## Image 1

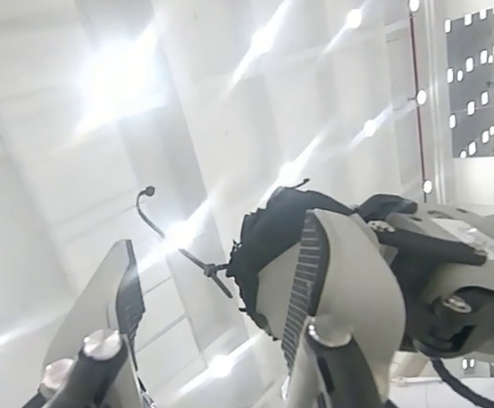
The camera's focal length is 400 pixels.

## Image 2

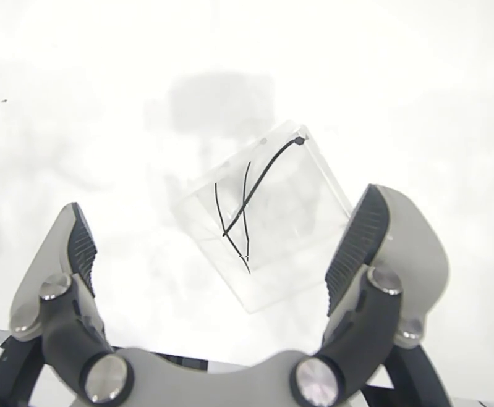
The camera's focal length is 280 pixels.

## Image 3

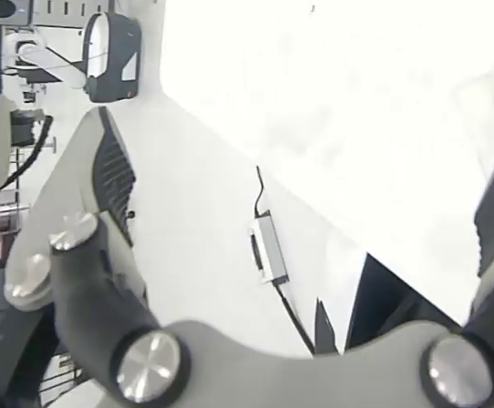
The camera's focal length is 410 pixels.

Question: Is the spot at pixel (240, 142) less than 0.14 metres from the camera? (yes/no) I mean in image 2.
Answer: No.

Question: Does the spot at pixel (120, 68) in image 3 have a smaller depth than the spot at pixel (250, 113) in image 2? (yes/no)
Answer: No.

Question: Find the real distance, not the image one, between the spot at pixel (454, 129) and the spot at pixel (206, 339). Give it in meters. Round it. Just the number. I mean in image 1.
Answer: 5.0

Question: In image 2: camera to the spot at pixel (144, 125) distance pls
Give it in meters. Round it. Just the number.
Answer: 0.2

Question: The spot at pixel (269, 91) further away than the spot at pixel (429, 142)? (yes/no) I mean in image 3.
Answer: Yes.

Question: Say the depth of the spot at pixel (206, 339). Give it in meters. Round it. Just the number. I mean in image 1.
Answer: 4.1

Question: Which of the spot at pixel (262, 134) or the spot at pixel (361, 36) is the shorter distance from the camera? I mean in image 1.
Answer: spot at pixel (262, 134)

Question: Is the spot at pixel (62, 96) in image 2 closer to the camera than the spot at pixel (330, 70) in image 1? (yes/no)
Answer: Yes.

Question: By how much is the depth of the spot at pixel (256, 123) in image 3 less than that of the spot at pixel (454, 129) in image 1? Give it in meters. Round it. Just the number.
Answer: 6.0

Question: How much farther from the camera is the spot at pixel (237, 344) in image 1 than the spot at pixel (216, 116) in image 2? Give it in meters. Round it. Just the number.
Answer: 4.3

